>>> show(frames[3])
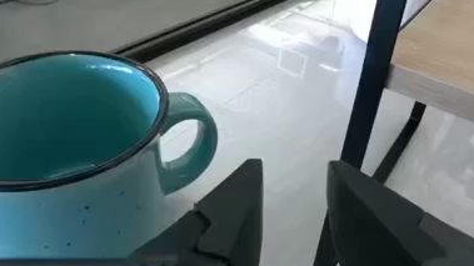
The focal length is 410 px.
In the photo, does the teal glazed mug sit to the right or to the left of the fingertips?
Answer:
Left
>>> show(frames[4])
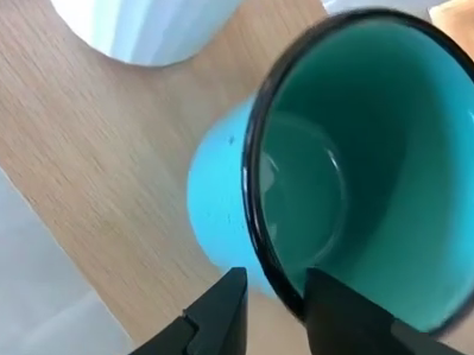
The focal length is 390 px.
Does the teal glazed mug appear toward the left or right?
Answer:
Right
